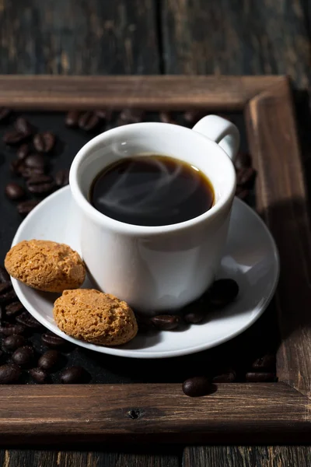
So which is larger, the amaretti cookie located at (x=95, y=317) or else the white saucer located at (x=220, y=324)?
The white saucer
How long is the coffee bean located at (x=197, y=386) please?
About 13 mm
check: width of the coffee bean located at (x=197, y=386) < 21 mm? (yes/no)
Yes
open gripper how much for the white coffee cup located at (x=158, y=247)?
About 68 mm
What's the depth of the white coffee cup located at (x=158, y=247) in this frame?
About 409 mm
I need the actual distance from the amaretti cookie located at (x=95, y=317) to the white coffee cup located at (x=158, y=247), not the on-screen one.
About 39 mm
